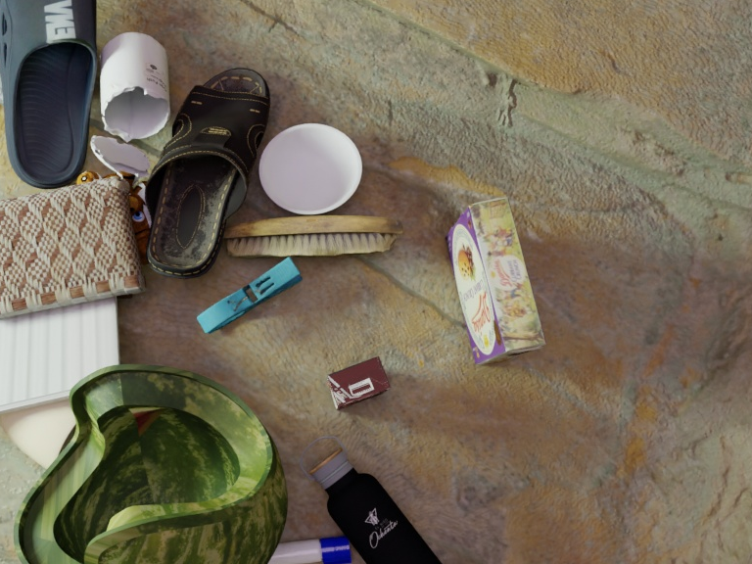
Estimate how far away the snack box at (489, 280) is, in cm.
90.2
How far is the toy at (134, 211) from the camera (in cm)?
98.5
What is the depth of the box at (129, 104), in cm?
97.1
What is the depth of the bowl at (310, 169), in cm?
98.3
